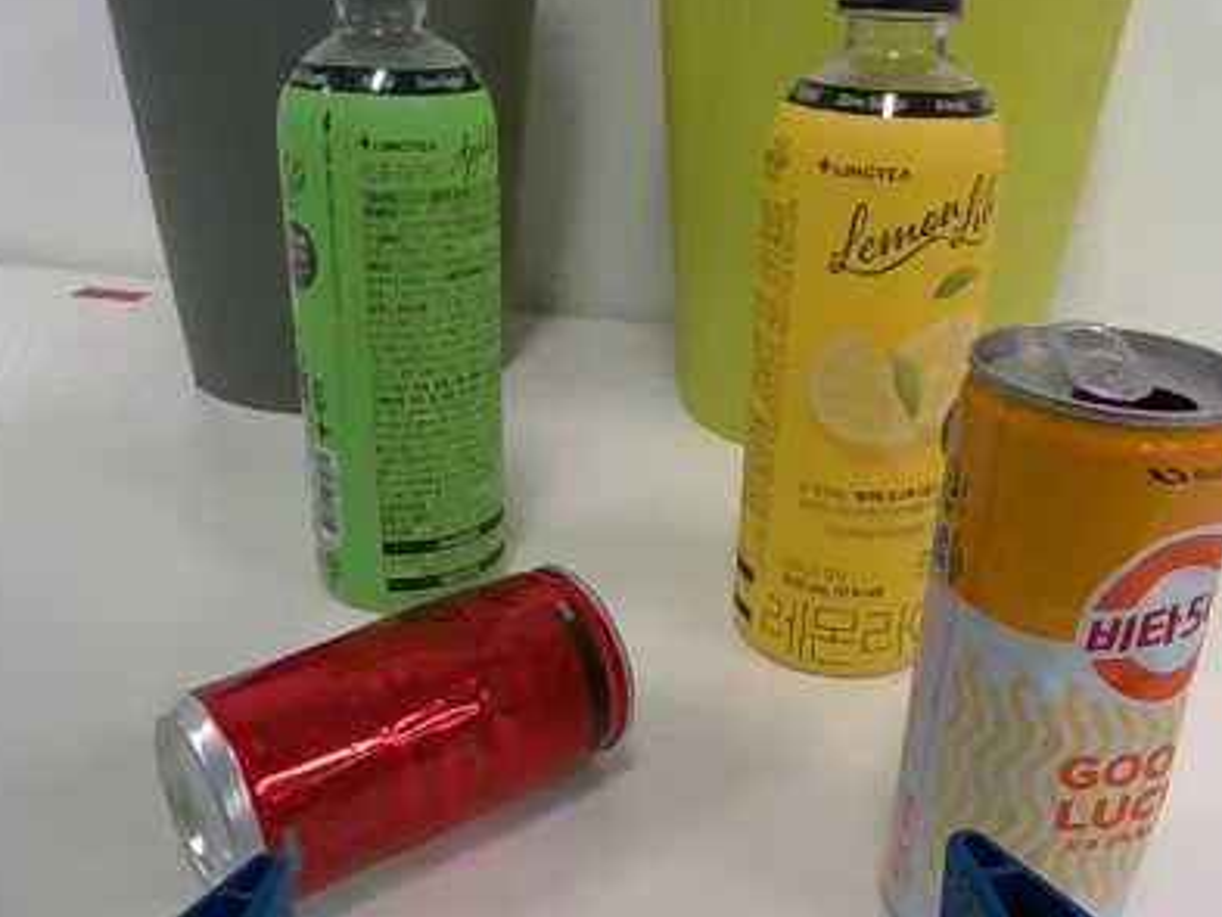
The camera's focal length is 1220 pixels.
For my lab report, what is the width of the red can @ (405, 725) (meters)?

0.052

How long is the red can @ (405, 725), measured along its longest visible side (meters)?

0.110

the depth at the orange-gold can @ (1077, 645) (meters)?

0.221

